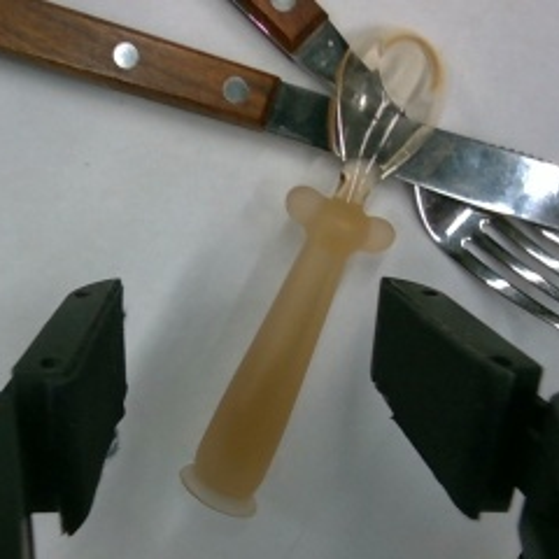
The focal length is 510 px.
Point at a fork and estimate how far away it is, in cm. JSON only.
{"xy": [476, 236], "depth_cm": 12.9}
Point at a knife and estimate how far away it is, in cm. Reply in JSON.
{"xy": [515, 185], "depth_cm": 12.5}
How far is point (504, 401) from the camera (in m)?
0.07
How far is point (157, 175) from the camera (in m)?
0.13
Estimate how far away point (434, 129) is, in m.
0.12
